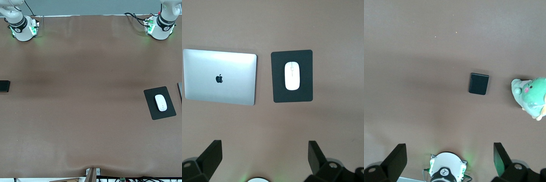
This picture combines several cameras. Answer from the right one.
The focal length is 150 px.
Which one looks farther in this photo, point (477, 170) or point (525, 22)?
point (477, 170)

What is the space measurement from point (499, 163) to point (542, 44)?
0.545m

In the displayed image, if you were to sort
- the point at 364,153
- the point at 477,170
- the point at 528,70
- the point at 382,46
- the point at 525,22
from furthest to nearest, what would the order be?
the point at 364,153
the point at 477,170
the point at 382,46
the point at 528,70
the point at 525,22

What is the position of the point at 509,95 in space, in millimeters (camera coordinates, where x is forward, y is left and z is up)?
(611, -229, -18)

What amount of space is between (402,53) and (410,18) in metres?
0.140

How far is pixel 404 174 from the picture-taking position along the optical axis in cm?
85.1

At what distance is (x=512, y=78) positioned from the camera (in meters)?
0.588

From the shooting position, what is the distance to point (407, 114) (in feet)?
2.342

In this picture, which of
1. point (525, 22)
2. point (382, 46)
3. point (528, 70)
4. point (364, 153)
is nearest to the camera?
point (525, 22)

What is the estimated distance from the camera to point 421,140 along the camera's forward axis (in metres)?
0.752

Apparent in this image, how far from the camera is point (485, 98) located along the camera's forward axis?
0.632 metres

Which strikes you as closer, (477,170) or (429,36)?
(429,36)

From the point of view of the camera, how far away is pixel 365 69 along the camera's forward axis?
2.188 ft

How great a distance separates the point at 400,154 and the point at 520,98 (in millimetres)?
456

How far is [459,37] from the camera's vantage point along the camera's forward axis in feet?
1.861

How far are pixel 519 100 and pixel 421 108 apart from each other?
1.382 ft

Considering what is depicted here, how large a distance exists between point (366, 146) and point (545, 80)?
917 mm

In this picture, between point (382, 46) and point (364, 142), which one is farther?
point (364, 142)

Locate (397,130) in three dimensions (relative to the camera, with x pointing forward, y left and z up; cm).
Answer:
(75.3, 29.1, -19.7)

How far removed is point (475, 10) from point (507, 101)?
0.378 m

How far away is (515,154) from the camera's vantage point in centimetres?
70.0

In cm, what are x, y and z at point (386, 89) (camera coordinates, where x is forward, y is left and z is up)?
(68.5, 31.1, 0.7)

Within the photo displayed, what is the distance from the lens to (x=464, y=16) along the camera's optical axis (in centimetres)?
54.1
